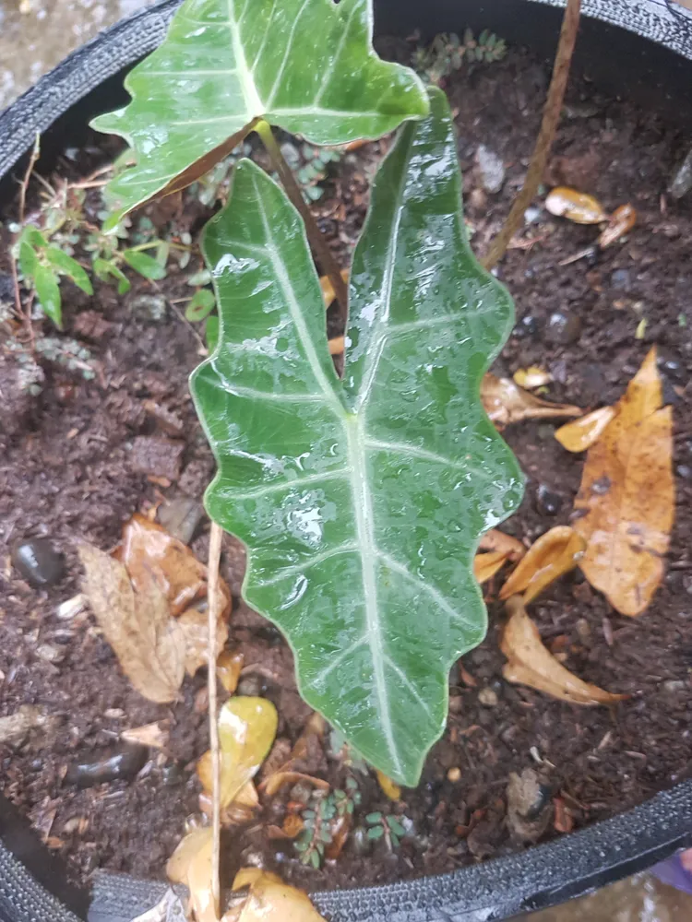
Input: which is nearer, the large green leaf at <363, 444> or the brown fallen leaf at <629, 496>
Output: Going with the large green leaf.
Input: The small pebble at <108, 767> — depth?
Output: Roughly 0.351m from the viewpoint.
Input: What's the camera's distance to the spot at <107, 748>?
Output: I'd say 0.355m.
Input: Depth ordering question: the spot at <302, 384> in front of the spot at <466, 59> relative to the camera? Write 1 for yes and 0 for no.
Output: 1
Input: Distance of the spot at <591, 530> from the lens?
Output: Maybe 0.358m.
